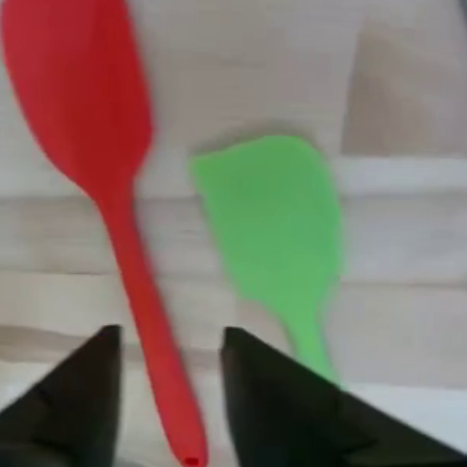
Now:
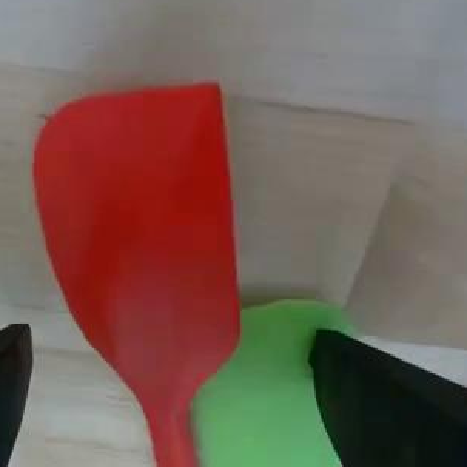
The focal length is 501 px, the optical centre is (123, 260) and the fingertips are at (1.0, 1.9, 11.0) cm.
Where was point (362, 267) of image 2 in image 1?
[349, 100]
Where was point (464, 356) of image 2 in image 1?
[446, 163]
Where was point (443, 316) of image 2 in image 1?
[422, 132]
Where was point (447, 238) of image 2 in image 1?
[414, 66]
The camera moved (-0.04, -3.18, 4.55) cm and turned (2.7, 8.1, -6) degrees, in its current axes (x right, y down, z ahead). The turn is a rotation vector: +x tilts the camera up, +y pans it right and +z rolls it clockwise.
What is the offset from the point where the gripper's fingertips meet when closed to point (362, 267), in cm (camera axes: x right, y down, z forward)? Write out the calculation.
In image 1: (349, 100)
Lens distortion: small
With the camera's turn undone = (349, 100) rotated by (-2.7, -8.1, 6) degrees = (279, 152)
Shift in y = 152 - 267 = -115 px
Pixels from centre = 152 - 260 = -108 px
Depth = (focal length · move down - pixels from centre · move ahead) / shift = (501 · (-3.18) - (-108) · 4.55) / (-115) = (-1593.18 - (-491.4)) / (-115) = -1101.78 / (-115) = 9.6 cm
Right of the camera = (x - centre x) · depth / focal length = (362 - 123) · 9.6 / 501 = 4.6 cm
Down from the camera = (y - centre y) · depth / focal length = (267 - 260) · 9.6 / 501 = 0.1 cm
Offset = (right, down, depth) - fingertips = (4.6, 0.1, 9.6) - (1.0, 1.9, 11.0) = (3.6, -1.8, -1.4) cm
Would the fingertips close on that exact spot? no
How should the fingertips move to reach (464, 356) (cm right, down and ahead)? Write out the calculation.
In image 1: (446, 163)
Lens distortion: small
With the camera's turn undone = (446, 163) rotated by (-2.7, -8.1, 6) degrees = (358, 222)
Shift in y = 222 - 356 = -134 px
Pixels from centre = 222 - 260 = -38 px
Depth = (focal length · move down - pixels from centre · move ahead) / shift = (501 · (-3.18) - (-38) · 4.55) / (-134) = (-1593.18 - (-172.9)) / (-134) = -1420.28 / (-134) = 10.6 cm
Right of the camera = (x - centre x) · depth / focal length = (464 - 123) · 10.6 / 501 = 7.2 cm
Down from the camera = (y - centre y) · depth / focal length = (356 - 260) · 10.6 / 501 = 2.0 cm
Offset = (right, down, depth) - fingertips = (7.2, 2.0, 10.6) - (1.0, 1.9, 11.0) = (6.2, 0.1, -0.4) cm
Would the fingertips close on that exact spot? no
